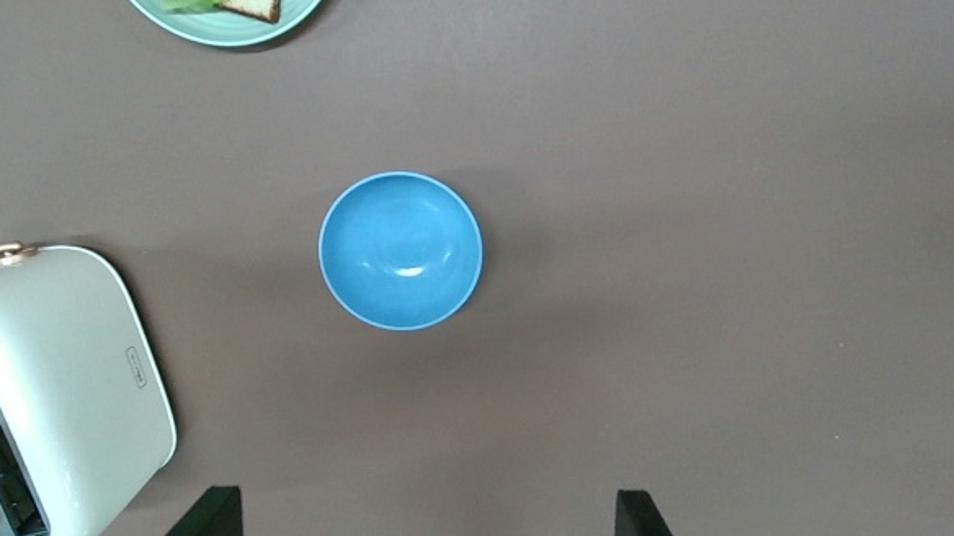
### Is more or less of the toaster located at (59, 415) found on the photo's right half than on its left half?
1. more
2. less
2

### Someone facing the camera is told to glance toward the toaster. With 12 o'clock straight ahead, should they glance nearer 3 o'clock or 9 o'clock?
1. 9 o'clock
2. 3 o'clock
2

